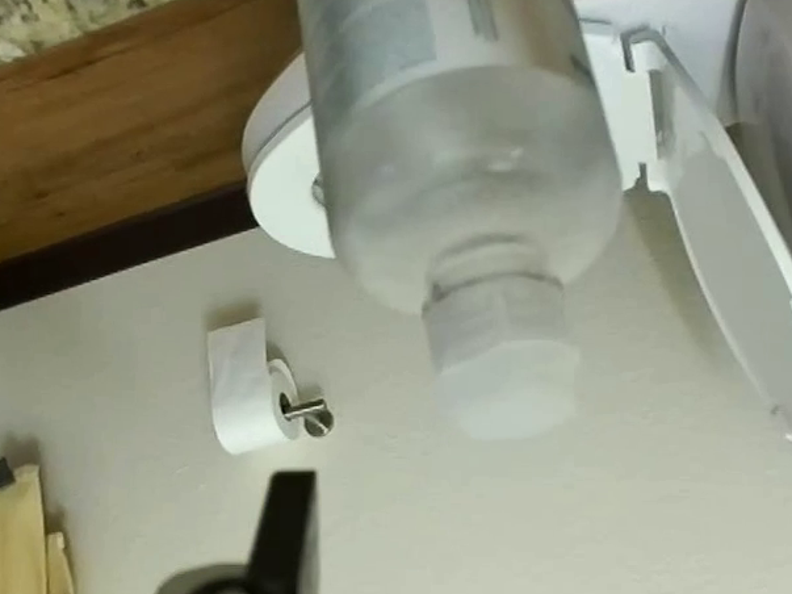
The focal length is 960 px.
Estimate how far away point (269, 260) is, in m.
1.615
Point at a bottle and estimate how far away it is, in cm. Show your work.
Pixel: (466, 158)
Edge pixels: (321, 189), (613, 152)
Apparent size = √((613 − 321)² + (189 − 152)²) = 294 px
Actual size ≈ 5.8 cm
Distance from the camera = focal length × actual size / apparent size = 960 × 5.8 / 294 = 18.9 cm
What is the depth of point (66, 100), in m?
1.430
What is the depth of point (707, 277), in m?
1.046
